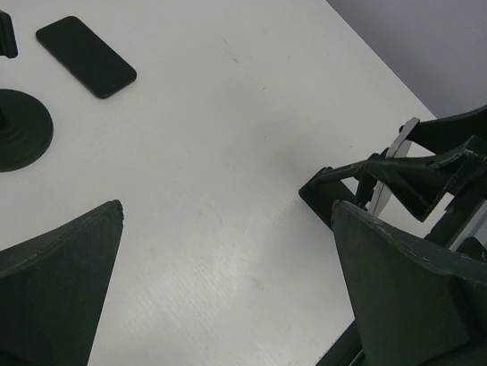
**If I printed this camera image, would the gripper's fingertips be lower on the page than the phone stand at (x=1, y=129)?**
yes

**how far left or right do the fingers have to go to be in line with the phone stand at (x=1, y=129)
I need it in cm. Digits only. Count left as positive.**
27.4

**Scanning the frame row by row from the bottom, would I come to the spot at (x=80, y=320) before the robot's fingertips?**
yes

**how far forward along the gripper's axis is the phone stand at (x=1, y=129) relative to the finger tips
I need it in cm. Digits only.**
21.8

